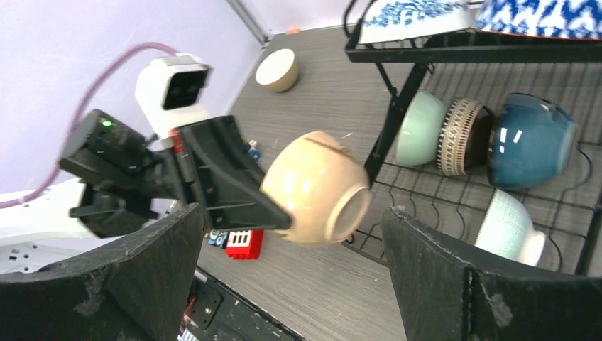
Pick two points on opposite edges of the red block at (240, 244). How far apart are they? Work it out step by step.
Physical size ~ 7.0 cm
Opposite edges: (226, 244), (260, 244)
Size in the image = 260 - 226 = 34 px
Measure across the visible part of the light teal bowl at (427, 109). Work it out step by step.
Physical size ~ 10.6 cm
Opposite edges: (412, 166), (429, 93)
Size in the image = sqrt((429 - 412)**2 + (166 - 93)**2) = 75 px
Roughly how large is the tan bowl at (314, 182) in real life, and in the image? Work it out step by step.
Physical size ~ 9.7 cm
Opposite edges: (282, 236), (349, 151)
Size in the image = sqrt((349 - 282)**2 + (236 - 151)**2) = 108 px
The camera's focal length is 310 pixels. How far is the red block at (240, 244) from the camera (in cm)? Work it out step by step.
Depth = focal length * physical size / size in the image = 310 * 7.0 / 34 = 63.8 cm
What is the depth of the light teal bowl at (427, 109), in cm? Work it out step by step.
Depth = focal length * physical size / size in the image = 310 * 10.6 / 75 = 43.8 cm
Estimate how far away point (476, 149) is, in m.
0.391
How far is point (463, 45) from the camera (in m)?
0.293
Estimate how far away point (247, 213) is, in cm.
27.5
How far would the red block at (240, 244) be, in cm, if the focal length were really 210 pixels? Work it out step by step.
Depth = focal length * physical size / size in the image = 210 * 7.0 / 34 = 43.2 cm
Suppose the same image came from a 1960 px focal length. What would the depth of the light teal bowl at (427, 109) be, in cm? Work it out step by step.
Depth = focal length * physical size / size in the image = 1960 * 10.6 / 75 = 277.0 cm
